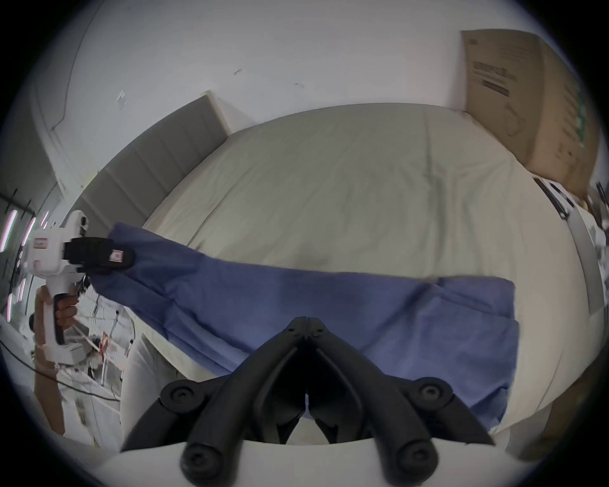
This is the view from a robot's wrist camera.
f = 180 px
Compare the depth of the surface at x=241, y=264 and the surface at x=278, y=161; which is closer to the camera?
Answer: the surface at x=241, y=264
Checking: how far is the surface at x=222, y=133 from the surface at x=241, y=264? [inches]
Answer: 44.9 inches
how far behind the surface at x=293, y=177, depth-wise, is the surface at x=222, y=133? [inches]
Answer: 22.7 inches
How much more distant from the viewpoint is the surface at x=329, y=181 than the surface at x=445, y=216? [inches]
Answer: 5.2 inches
